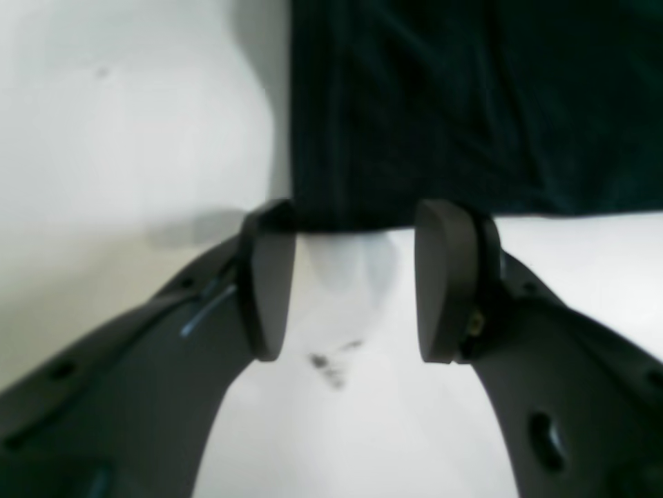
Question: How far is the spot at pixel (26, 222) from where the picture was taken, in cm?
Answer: It's roughly 12.5 cm from the lens.

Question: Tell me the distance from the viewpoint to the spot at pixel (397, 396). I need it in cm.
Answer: Around 11.7 cm.

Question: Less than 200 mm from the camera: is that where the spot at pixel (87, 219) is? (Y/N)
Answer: Y

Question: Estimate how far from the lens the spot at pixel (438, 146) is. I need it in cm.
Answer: The camera is 12.5 cm from the spot at pixel (438, 146).

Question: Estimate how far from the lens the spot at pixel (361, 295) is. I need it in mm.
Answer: Approximately 121 mm.

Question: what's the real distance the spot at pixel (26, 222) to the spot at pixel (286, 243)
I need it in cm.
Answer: It comes to 8.5 cm.

